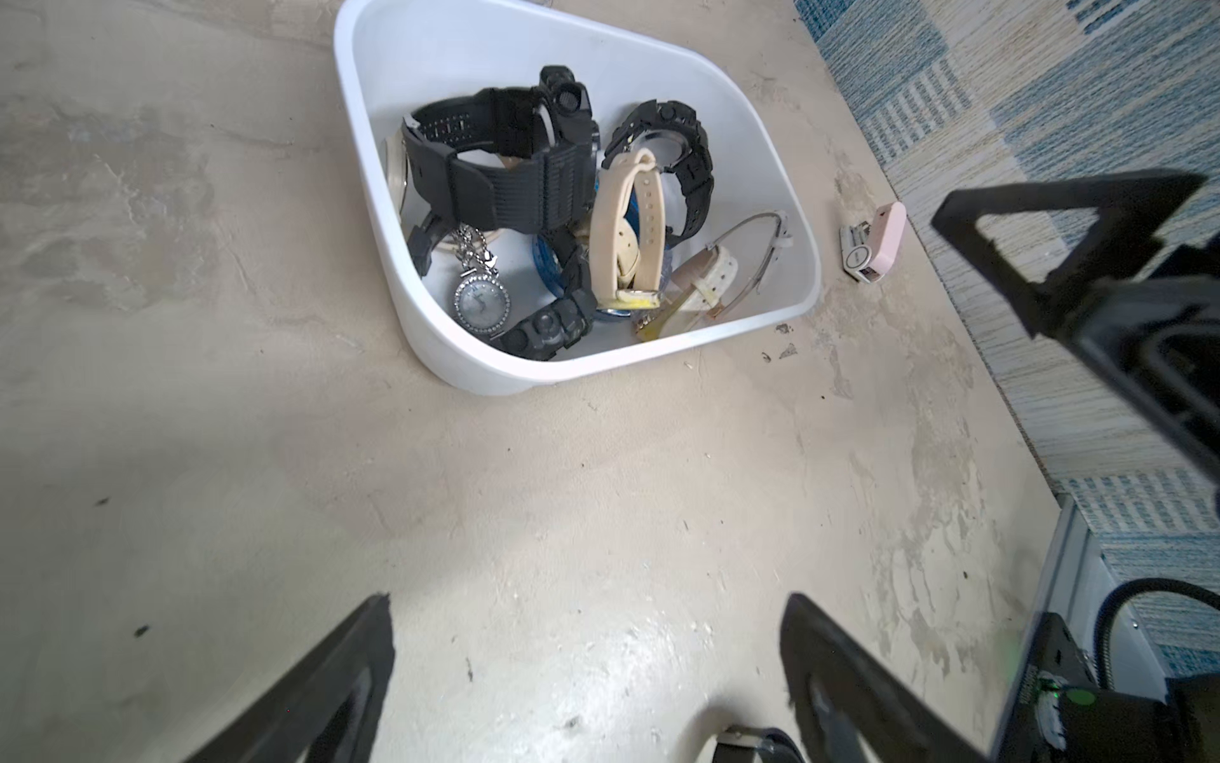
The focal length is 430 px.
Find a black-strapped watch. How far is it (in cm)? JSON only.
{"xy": [531, 197], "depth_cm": 15.5}
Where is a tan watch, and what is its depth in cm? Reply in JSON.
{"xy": [624, 255], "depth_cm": 19.0}
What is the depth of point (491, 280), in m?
0.20
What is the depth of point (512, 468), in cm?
19.2
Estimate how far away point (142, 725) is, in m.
0.12
